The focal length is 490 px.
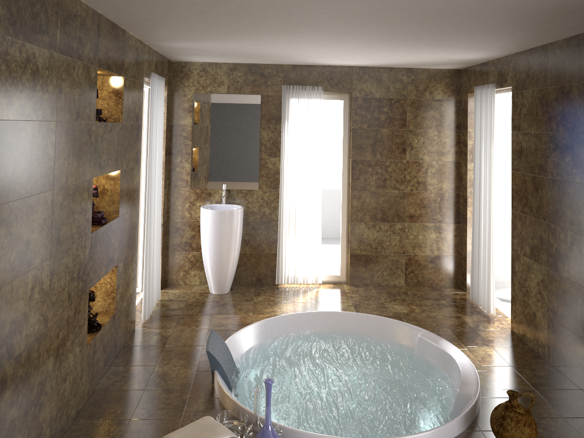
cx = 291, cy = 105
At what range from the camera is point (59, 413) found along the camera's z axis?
2730 millimetres

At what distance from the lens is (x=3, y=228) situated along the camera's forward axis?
2111 millimetres

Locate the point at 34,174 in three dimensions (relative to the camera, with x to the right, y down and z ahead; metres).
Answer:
(-1.24, 0.33, 2.38)

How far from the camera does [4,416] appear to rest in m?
2.16

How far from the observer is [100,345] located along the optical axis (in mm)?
3384

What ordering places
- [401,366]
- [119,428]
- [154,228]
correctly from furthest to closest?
[154,228] → [401,366] → [119,428]

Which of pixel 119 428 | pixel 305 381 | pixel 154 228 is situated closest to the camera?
pixel 119 428

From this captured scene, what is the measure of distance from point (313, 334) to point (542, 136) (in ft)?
8.09

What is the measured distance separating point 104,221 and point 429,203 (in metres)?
3.65

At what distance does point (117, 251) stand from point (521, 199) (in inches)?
133

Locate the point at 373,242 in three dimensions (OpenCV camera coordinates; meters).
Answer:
(0.93, 1.56, 5.61)

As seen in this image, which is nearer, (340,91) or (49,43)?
(49,43)

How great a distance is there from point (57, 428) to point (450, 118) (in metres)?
4.62

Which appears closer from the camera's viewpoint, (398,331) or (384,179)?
(398,331)

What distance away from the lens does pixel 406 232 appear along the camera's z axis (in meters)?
5.63

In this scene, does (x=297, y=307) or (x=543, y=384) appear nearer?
(x=543, y=384)

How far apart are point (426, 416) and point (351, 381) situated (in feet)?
1.81

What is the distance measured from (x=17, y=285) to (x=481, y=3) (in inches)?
108

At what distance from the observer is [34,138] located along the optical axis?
237 cm

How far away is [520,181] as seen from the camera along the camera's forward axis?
4322 mm

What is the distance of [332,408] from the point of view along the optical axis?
301 centimetres

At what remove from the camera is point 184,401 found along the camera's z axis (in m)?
3.17

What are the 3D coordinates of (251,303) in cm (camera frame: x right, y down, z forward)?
(-40, 199, 495)
